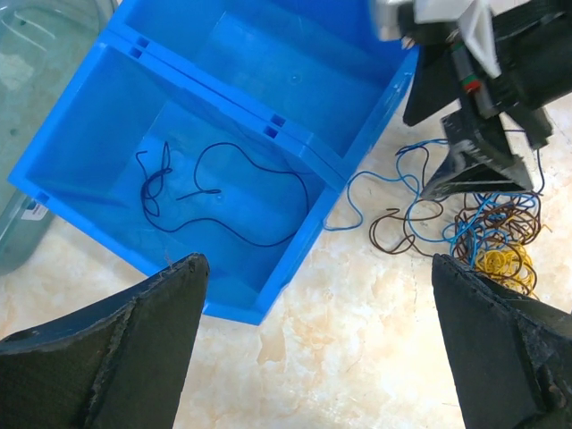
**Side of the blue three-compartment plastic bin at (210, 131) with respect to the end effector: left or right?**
left

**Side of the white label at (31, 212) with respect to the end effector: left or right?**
left

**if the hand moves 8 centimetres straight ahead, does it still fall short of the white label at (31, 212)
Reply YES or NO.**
YES

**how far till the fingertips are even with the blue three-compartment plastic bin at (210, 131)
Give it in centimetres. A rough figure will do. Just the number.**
26

